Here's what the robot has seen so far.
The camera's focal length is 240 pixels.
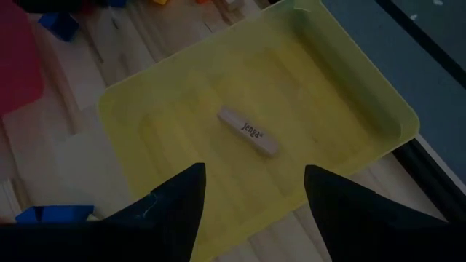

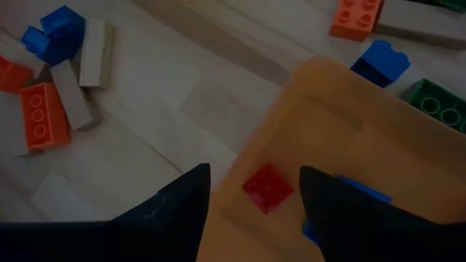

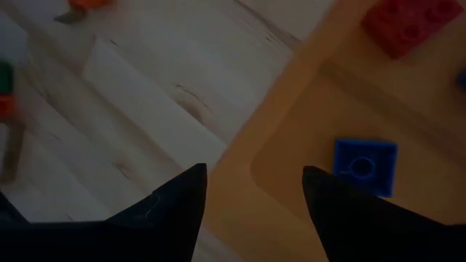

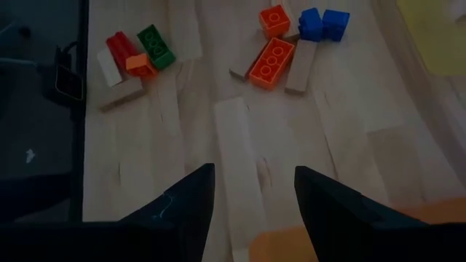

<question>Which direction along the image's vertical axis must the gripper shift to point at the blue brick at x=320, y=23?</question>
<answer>Direction: up.</answer>
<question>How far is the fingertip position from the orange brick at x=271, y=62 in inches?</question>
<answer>It measures 9.4 in.</answer>
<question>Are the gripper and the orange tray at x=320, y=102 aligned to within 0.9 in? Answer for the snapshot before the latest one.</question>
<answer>No.</answer>
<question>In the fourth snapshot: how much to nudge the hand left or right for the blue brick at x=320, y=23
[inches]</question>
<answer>Roughly 3.9 in right.</answer>
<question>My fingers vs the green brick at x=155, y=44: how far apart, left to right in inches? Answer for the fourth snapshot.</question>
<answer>Roughly 5.2 in left.</answer>
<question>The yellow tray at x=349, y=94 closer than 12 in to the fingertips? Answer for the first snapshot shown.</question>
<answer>Yes.</answer>
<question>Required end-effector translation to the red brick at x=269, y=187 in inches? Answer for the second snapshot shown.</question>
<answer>Roughly 0.7 in right, 2.3 in down and 3.1 in forward.</answer>
